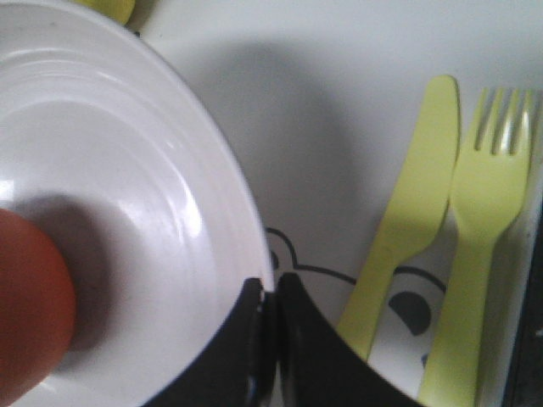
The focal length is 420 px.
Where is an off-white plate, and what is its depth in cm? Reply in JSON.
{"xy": [115, 161], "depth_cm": 14.4}
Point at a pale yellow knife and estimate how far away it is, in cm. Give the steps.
Pixel: (413, 216)
Endpoints: (386, 210), (438, 229)
Apparent size = √((438 − 386)² + (229 − 210)²) = 55 px
True size ≈ 2.2 cm
Distance = focal length × true size ÷ apparent size = 420 × 2.2 ÷ 55 = 16.8 cm
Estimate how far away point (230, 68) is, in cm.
23.8
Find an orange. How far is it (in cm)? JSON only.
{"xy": [36, 288], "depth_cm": 13.8}
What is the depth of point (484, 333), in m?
0.155
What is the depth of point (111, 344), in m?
0.151
